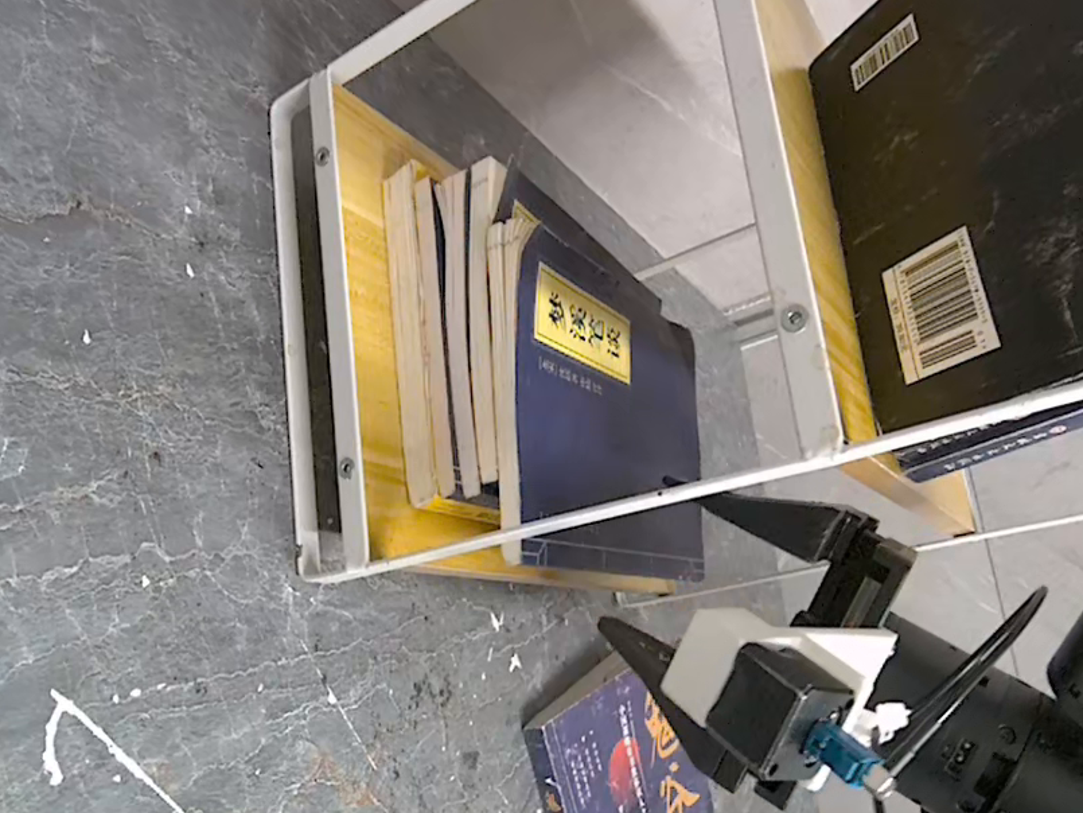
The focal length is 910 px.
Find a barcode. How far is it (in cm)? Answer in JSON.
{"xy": [939, 308], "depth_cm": 28.4}
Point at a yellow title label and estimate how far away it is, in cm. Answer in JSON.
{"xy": [581, 325], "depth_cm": 41.1}
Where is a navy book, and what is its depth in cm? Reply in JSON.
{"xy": [626, 796], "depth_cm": 50.7}
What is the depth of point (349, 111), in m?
0.40
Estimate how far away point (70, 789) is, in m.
0.27
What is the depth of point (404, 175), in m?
0.40
